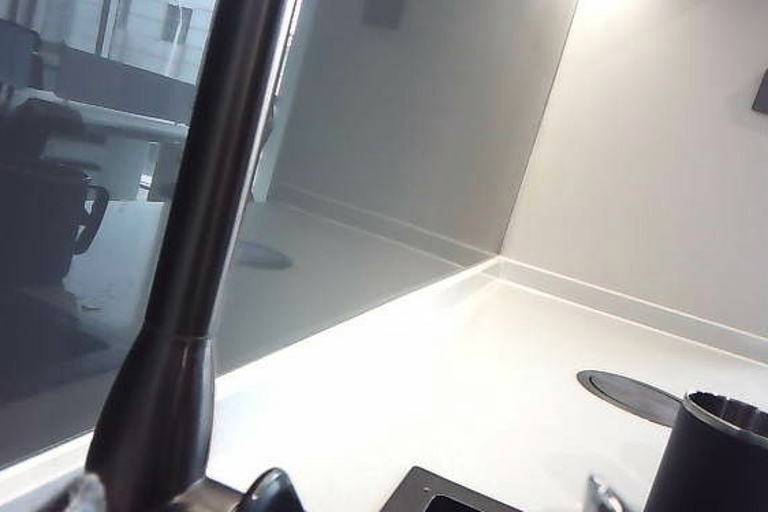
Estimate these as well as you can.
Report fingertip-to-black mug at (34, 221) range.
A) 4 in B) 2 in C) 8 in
C
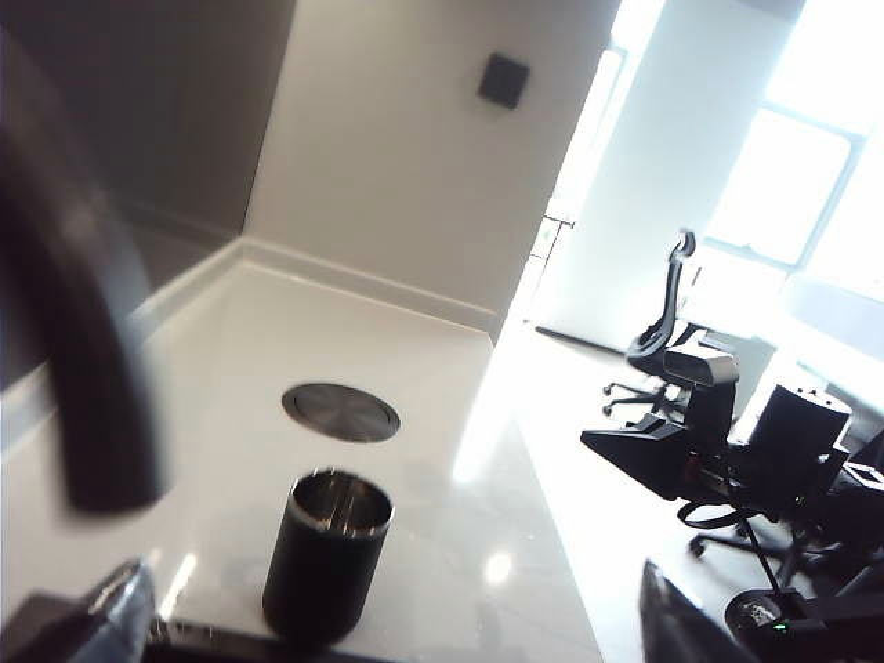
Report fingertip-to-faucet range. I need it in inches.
4 in
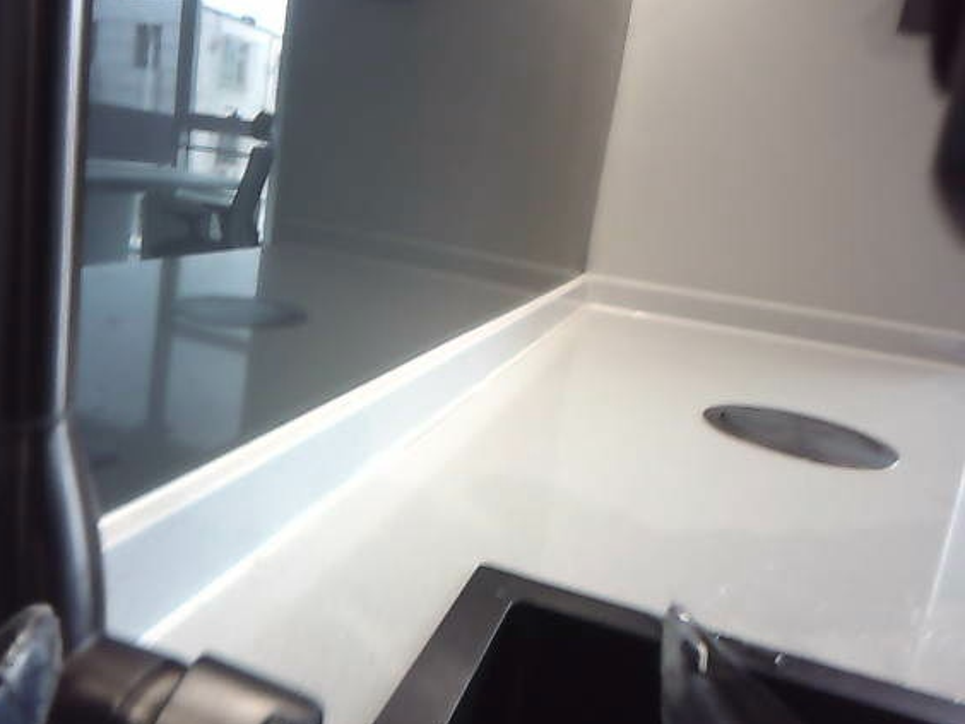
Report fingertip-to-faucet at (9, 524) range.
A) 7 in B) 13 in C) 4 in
C
